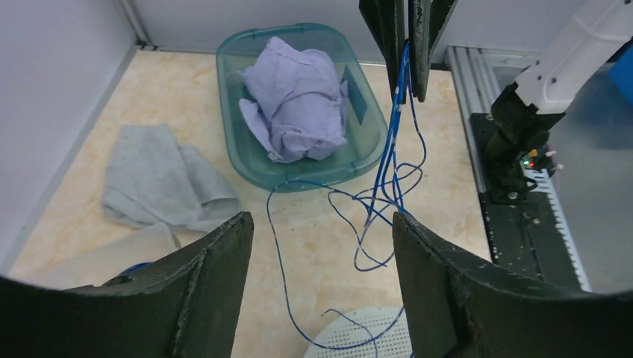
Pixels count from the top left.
- If someone slid the pale grey perforated spool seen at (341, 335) over to the grey cloth seen at (168, 188), would it travel up or down in the frame?
[a] up [b] down
- [a] up
- Along the image's horizontal axis, which side of the pale grey perforated spool do the jaws fall on?
[a] left [b] right
- [a] left
- Would the gripper have to move left to line up with the grey cloth seen at (168, 188)?
[a] Yes [b] No
- [a] Yes
- After a forward step of 48 cm, would the gripper's fingertips sit beyond the grey cloth seen at (168, 188)?
[a] No [b] Yes
- [b] Yes
